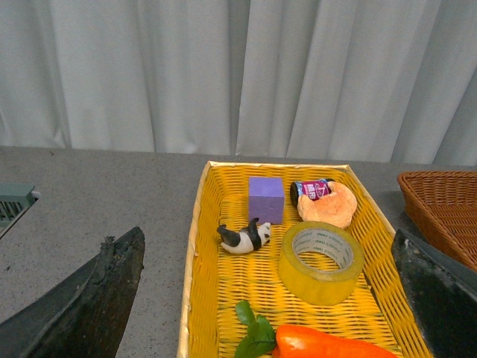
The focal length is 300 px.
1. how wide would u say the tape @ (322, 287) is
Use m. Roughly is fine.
0.10 metres
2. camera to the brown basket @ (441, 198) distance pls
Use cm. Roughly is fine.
57 centimetres
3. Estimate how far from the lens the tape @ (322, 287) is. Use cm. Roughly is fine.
36 centimetres
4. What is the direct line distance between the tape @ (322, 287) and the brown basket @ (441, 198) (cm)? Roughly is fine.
37 centimetres
